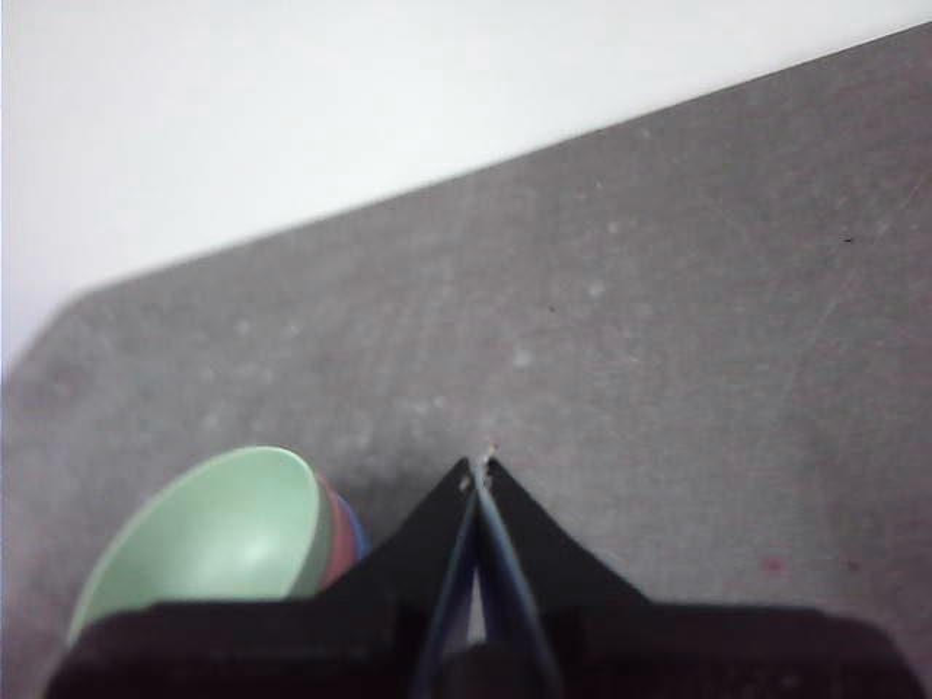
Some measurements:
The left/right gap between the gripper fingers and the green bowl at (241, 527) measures 0.160 meters left.
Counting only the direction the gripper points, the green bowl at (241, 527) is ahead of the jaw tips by 0.258 meters.
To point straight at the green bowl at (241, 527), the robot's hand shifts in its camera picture down.
